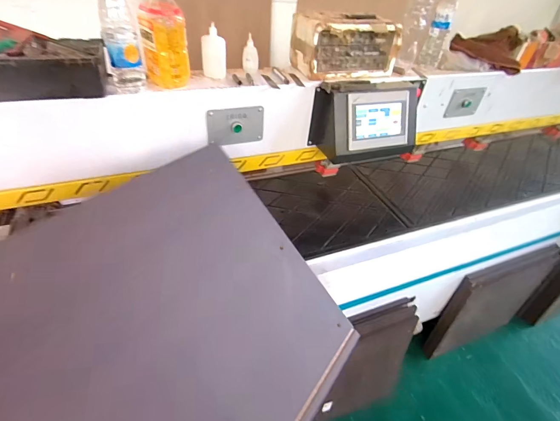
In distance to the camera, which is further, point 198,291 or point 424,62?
point 424,62

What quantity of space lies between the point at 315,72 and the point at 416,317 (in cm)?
97.9

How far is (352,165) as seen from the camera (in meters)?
1.42

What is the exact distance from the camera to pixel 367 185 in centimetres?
133.2

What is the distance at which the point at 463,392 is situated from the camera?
1568mm

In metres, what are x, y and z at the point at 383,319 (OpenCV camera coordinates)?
(0.439, 0.462, 1.329)

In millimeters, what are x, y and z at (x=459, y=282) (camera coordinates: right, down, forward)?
(782, 315, 1368)

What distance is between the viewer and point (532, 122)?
1.35 meters

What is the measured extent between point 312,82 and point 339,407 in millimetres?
1345

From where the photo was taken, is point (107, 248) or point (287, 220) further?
point (287, 220)

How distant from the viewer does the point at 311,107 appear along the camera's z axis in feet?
2.88

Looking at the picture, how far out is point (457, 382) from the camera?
1.60 metres

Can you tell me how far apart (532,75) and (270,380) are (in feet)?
4.48

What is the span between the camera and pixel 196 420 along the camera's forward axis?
53.9 centimetres

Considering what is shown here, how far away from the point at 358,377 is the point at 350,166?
95.9cm

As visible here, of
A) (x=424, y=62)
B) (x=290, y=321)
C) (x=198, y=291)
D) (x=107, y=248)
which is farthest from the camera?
(x=424, y=62)

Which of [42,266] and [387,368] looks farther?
[387,368]

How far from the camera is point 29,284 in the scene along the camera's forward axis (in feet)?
1.52

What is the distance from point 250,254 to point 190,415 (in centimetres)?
30.7

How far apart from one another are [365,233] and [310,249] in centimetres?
22.2

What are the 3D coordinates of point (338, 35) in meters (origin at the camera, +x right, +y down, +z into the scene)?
(0.148, -0.442, 0.792)

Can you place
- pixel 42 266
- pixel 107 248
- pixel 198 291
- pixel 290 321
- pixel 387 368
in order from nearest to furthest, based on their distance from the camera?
pixel 42 266 → pixel 107 248 → pixel 198 291 → pixel 290 321 → pixel 387 368

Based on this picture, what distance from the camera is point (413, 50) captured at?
37.55 inches
